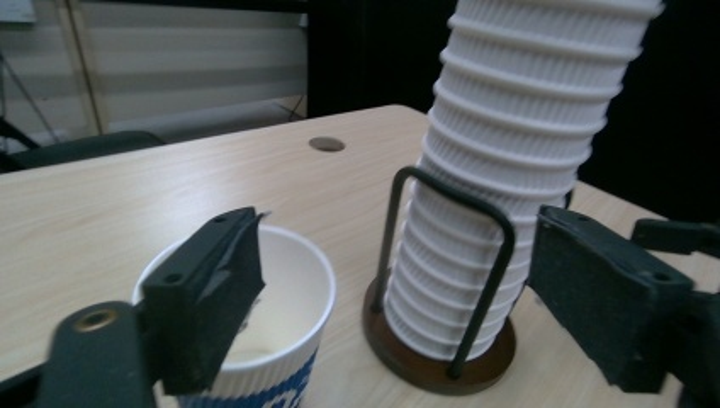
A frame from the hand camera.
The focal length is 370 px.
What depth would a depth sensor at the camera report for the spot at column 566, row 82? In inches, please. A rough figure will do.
Approximately 5 inches.
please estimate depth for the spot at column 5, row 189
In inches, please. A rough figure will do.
Estimated at 13 inches.
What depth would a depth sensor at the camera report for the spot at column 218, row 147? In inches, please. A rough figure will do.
About 18 inches.
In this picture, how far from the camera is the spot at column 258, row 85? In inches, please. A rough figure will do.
I'd estimate 70 inches.
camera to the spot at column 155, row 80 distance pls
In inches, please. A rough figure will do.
It's about 56 inches away.
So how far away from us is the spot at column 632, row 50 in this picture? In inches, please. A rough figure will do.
It's 5 inches away.
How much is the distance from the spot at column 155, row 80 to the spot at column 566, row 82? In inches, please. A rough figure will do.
roughly 64 inches
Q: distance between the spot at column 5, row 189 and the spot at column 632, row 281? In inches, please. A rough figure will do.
Around 17 inches, point to point.
